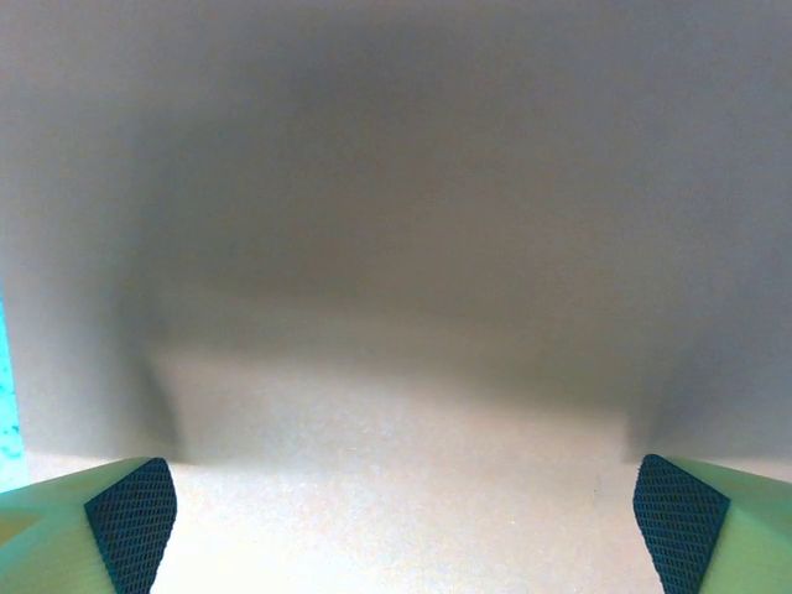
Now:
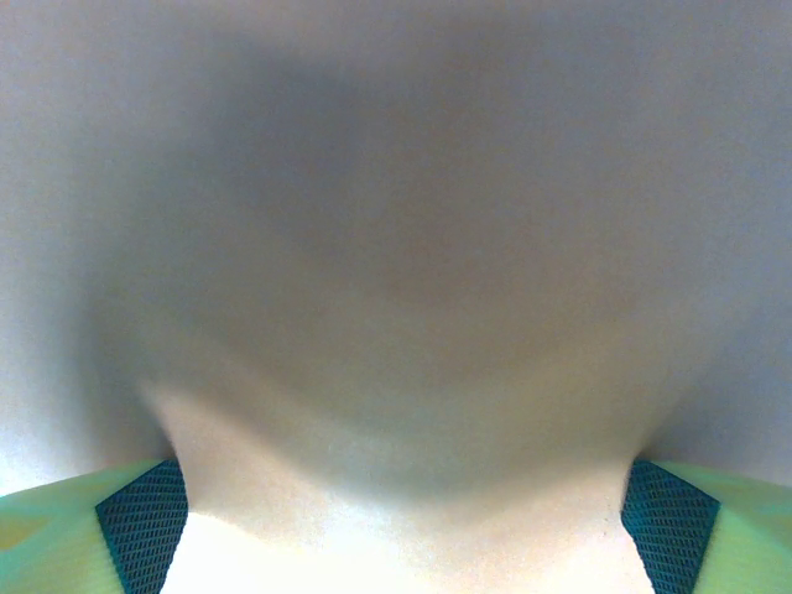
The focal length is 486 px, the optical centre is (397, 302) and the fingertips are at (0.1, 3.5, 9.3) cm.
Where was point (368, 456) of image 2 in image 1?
[373, 421]
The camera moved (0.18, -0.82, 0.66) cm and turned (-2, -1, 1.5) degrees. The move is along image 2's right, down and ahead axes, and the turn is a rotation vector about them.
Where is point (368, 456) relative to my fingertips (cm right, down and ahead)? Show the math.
Same point in image 1: (373, 421)
Lens distortion: small
With the camera's turn undone = (373, 421) rotated by (2, 1, -1.5) degrees = (385, 404)
Disparity in y = 404 - 456 = -52 px
Pixels from centre = 404 - 302 = 102 px
Depth = (focal length · move down - pixels from centre · move ahead) / disparity = (486 · (-0.82) - 102 · 0.66) / (-52) = (-398.52 - 67.32) / (-52) = -465.84 / (-52) = 9.0 cm
Right of the camera = (x - centre x) · depth / focal length = (368 - 397) · 9.0 / 486 = -0.5 cm
Down from the camera = (y - centre y) · depth / focal length = (456 - 302) · 9.0 / 486 = 2.9 cm
From the fingertips = (right, down, depth) - fingertips = (-0.5, 2.9, 9.0) - (0.1, 3.5, 9.3) = (-0.6, -0.6, -0.3) cm
Would the fingertips close on that exact spot? yes
